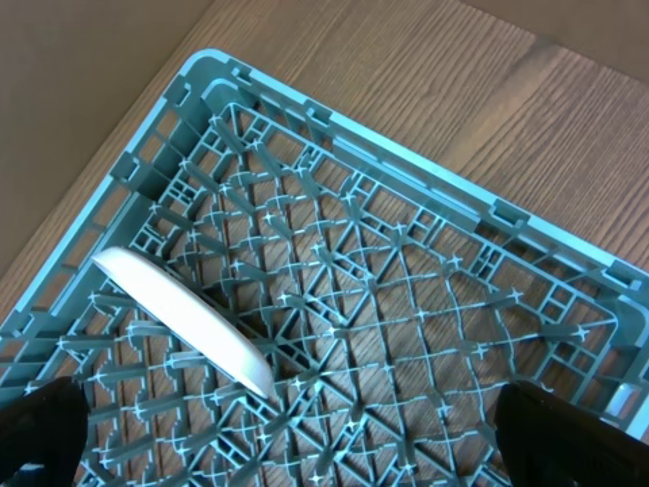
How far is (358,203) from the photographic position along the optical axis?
0.47m

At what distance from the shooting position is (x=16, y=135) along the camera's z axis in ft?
1.45

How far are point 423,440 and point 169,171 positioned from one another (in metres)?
0.39

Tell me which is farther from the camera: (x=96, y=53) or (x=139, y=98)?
(x=139, y=98)

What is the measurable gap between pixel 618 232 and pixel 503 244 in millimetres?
113

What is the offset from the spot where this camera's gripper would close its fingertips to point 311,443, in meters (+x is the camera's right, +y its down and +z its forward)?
(-0.006, 0.161, 0.335)

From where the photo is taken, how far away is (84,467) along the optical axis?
45.6 cm

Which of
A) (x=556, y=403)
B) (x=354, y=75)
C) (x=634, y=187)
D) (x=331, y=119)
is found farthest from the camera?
(x=354, y=75)

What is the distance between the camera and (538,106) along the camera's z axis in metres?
0.48

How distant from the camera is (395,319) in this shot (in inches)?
17.56

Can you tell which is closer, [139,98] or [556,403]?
[556,403]

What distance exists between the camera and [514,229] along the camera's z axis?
1.248 feet

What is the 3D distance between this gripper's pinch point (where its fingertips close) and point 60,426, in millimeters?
46

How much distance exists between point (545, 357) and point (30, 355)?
1.702ft

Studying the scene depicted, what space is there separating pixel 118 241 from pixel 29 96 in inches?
6.83

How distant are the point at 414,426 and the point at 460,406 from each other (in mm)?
47

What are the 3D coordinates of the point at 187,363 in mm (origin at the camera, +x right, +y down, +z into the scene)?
(-144, 125, 449)

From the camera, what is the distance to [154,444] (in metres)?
0.45

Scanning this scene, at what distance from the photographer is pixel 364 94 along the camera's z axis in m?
0.51

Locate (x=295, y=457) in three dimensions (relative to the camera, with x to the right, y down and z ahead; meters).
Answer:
(-0.029, 0.211, 0.430)

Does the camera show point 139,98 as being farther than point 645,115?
Yes

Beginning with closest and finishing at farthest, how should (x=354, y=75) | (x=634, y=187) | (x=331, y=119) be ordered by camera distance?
(x=331, y=119), (x=634, y=187), (x=354, y=75)

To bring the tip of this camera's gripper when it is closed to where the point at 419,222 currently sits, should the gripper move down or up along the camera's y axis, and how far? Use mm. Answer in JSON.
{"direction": "up", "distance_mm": 56}

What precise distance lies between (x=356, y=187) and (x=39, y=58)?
347 millimetres

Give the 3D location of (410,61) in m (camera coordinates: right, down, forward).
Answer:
(0.097, -0.208, 0.508)

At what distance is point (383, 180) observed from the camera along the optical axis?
1.518 feet

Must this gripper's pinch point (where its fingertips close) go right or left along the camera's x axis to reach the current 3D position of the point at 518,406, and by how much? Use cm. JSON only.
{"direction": "right", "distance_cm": 4.6}
